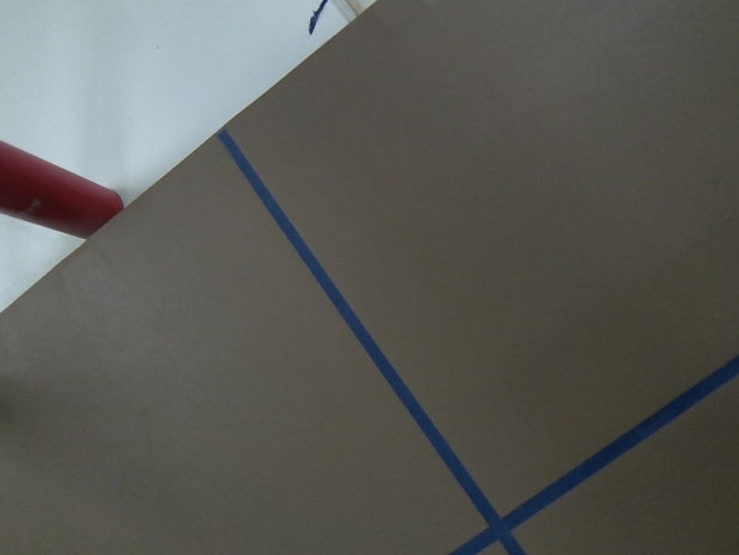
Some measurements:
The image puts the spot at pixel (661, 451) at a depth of thirty-six centimetres.
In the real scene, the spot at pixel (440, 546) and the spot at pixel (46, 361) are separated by thirty-seven centimetres, point to point.
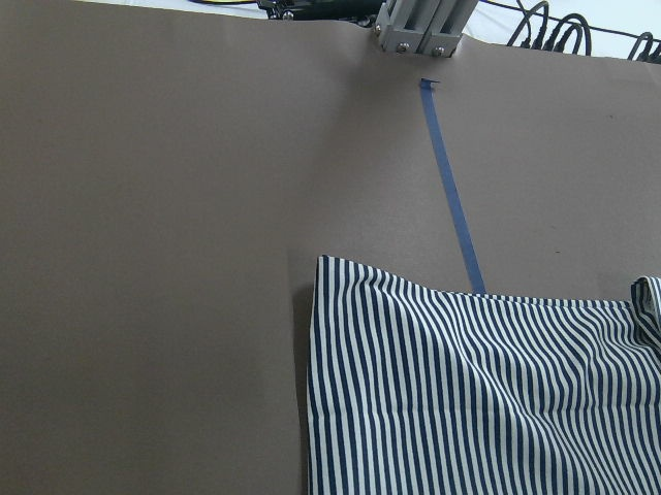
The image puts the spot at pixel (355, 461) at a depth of twenty-five centimetres.
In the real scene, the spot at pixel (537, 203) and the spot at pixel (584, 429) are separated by seventeen centimetres, point to point.
